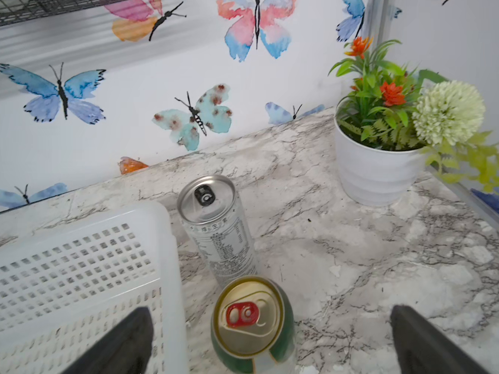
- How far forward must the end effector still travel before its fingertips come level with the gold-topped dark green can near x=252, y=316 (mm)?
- About 59 mm along the axis.
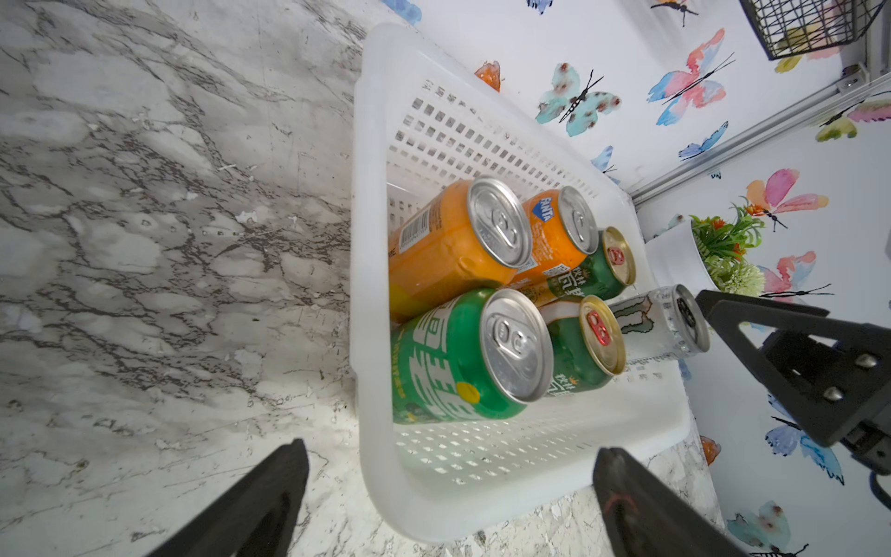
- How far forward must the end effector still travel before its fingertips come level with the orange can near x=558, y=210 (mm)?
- About 168 mm along the axis.
